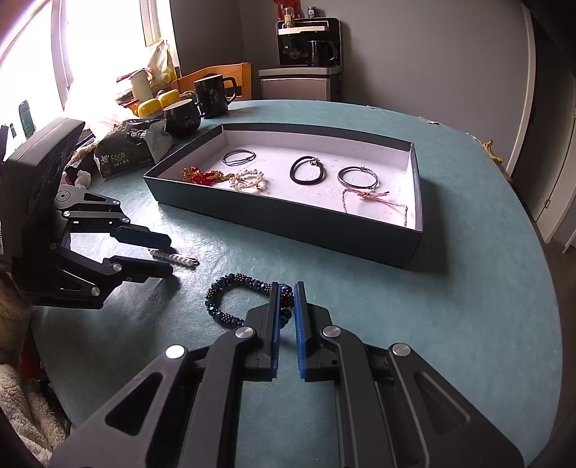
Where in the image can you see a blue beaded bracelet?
[234,299]

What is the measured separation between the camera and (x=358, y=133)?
0.831ft

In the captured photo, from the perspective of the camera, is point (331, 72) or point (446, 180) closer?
point (446, 180)

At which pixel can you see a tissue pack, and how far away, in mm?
(133,151), 315 mm

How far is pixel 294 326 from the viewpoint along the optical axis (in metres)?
0.137

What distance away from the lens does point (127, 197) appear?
0.278 meters

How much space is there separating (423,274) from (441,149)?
0.994 feet

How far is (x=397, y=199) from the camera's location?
21.3 centimetres

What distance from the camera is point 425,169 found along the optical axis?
0.261 metres

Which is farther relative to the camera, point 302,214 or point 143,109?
point 143,109

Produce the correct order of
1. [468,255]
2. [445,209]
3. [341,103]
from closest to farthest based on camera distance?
[468,255] < [445,209] < [341,103]

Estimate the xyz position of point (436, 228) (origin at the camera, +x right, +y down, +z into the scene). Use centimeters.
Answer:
(15.0, -0.8, 18.3)

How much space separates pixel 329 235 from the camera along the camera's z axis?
0.548 ft

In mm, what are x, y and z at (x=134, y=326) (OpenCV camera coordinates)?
(-122, 73, 138)

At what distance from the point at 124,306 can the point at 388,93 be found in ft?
5.035

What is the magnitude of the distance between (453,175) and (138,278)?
0.399 meters

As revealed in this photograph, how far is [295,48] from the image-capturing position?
3.330 feet

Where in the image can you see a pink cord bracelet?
(373, 202)

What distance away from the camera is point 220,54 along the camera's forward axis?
3.308 ft

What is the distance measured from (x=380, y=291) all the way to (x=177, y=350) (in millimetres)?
135
